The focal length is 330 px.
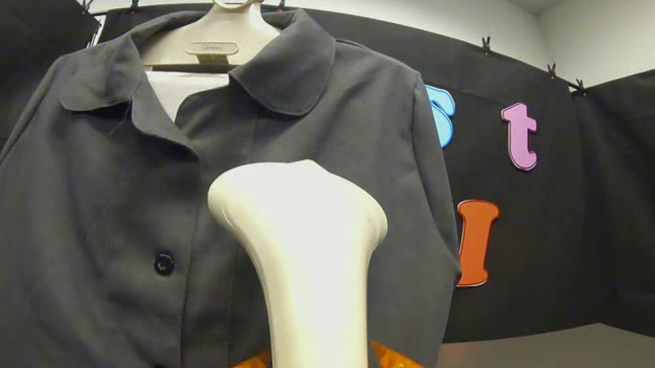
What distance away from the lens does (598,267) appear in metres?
1.019

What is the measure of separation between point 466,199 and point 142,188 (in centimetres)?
104.7

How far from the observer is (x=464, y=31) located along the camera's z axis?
1.787 m

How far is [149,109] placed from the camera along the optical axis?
0.232 metres

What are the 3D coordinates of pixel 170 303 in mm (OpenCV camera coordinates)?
(-112, 95, 201)

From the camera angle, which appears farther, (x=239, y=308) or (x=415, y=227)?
(x=415, y=227)

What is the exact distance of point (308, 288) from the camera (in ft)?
0.377

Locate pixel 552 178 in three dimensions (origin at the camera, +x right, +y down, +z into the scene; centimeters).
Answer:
(93.8, -4.9, 115.4)

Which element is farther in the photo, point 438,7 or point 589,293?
point 438,7

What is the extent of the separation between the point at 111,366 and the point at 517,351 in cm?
57.8

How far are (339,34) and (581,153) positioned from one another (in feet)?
4.098

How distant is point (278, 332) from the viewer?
0.355 feet

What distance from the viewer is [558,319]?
1.046m

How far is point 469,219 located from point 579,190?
2.187ft

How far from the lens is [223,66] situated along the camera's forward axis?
0.289 meters

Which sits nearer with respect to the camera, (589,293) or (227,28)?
(227,28)

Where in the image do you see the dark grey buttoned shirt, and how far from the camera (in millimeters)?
[123,241], 209 millimeters

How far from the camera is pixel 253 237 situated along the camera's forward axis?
0.131m
